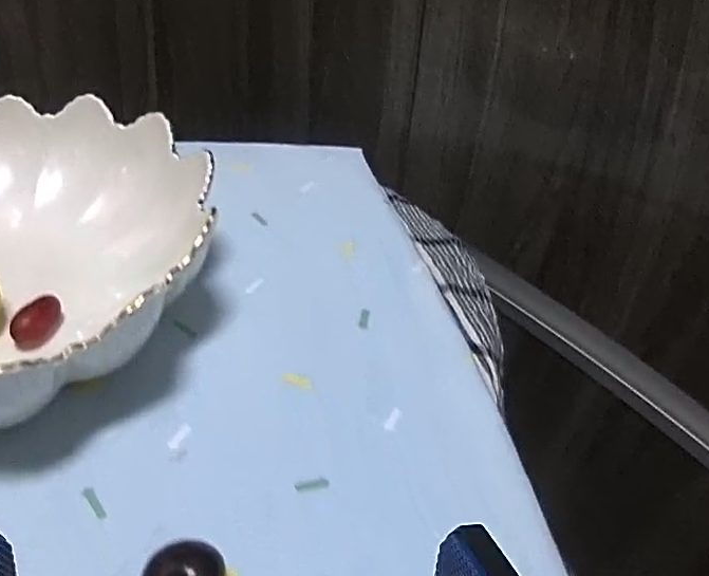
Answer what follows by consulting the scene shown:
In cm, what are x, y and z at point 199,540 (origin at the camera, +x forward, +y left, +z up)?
(21.2, 5.3, -8.8)

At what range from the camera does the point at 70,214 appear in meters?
0.382

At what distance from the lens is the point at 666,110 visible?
34.4 centimetres

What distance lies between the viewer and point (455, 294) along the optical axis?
37.6 cm

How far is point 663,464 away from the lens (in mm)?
428

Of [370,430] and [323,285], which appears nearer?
[370,430]

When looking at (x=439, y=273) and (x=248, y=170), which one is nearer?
(x=439, y=273)

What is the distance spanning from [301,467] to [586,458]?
305mm

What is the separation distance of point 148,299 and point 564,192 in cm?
29.4

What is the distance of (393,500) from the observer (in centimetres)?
25.5

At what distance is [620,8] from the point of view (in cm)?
33.8

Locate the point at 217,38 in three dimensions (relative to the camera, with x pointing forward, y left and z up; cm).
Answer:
(62.1, 12.9, 25.6)

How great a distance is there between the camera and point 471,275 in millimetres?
393

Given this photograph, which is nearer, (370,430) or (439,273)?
(370,430)

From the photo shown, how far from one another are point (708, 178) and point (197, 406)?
31.1cm

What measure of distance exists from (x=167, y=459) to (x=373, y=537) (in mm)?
93

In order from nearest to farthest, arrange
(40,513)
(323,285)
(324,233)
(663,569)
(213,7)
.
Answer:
(40,513)
(323,285)
(324,233)
(663,569)
(213,7)

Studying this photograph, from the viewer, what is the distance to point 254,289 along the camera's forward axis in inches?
14.09

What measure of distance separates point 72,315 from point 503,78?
0.311 metres

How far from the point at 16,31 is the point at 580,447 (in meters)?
0.657

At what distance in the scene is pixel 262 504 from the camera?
0.247m

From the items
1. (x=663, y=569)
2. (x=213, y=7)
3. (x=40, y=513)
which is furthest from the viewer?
(x=213, y=7)

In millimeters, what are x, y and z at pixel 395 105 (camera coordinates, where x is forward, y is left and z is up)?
(497, -36, 142)
